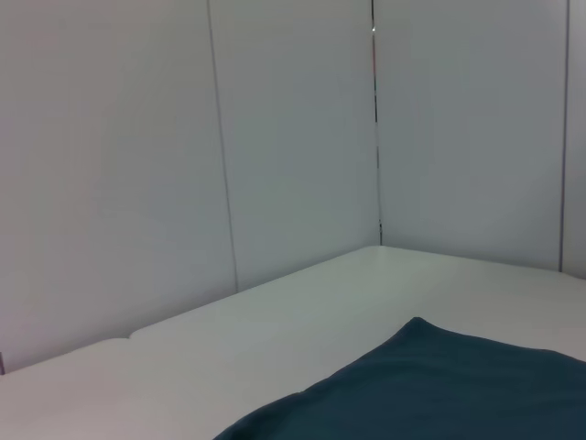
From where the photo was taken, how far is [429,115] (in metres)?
1.074

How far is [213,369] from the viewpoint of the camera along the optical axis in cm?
68.4

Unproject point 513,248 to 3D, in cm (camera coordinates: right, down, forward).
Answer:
(38.7, 4.8, 100.6)

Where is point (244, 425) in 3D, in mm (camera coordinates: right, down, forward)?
(-51, 196, 537)

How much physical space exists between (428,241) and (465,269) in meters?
0.146

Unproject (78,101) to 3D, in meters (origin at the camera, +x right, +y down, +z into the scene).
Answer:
(-0.296, -0.163, 0.753)

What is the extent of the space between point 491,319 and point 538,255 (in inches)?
10.25

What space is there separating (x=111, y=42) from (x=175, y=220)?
0.276 meters

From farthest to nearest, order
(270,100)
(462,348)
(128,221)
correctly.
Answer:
(270,100)
(128,221)
(462,348)

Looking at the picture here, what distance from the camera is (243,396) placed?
61.4 centimetres

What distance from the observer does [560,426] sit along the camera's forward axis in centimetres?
51.0

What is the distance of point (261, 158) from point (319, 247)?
0.783 ft

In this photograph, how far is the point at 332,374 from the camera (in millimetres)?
650

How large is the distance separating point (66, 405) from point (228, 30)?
0.597m

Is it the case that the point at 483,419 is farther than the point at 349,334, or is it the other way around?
the point at 349,334

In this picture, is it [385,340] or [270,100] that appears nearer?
[385,340]

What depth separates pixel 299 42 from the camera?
1.000 metres

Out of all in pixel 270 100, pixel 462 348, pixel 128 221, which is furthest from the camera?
pixel 270 100

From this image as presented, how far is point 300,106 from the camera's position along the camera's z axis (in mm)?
1025

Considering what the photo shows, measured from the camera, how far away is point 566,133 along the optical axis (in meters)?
0.896

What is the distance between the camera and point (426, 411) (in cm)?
55.1

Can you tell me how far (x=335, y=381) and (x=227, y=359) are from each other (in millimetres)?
159
